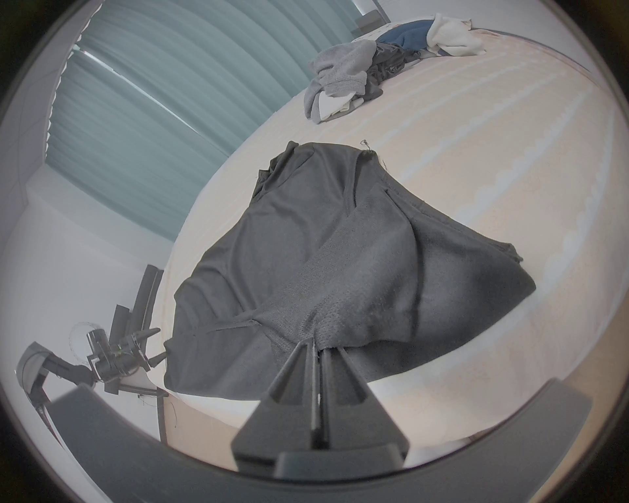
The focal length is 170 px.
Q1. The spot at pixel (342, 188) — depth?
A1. Maybe 0.197 meters.

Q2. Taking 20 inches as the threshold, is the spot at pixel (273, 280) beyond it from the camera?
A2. no

